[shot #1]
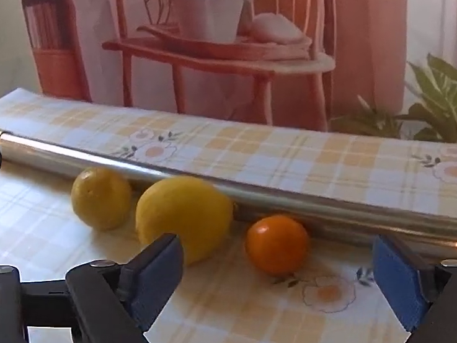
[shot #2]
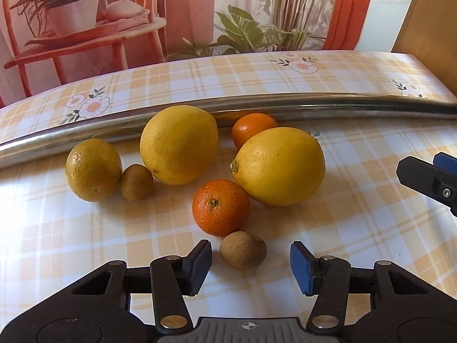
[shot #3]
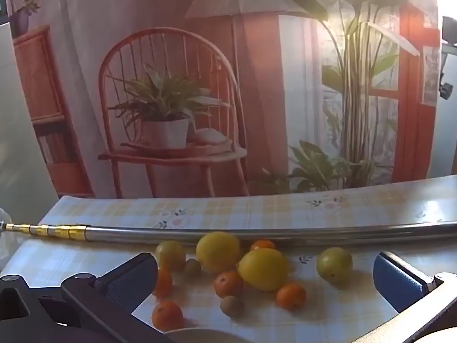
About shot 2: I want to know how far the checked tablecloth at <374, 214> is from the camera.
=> approx. 8 in
